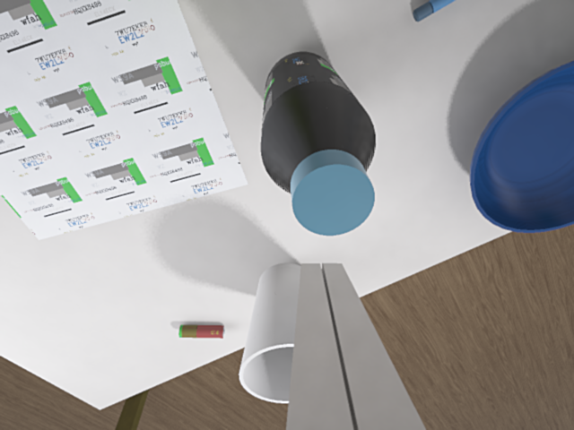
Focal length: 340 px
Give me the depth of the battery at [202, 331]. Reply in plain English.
390 mm.

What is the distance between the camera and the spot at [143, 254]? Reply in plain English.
Roughly 342 mm from the viewpoint.

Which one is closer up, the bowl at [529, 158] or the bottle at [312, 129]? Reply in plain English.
Looks like the bottle.

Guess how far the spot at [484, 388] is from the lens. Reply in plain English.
Close to 2040 mm.

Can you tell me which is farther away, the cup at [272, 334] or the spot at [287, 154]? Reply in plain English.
The cup at [272, 334].

